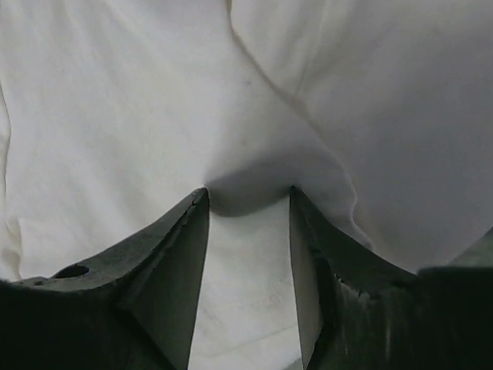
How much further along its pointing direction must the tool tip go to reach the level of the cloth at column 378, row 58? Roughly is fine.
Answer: 14 mm
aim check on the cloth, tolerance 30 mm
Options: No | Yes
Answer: No
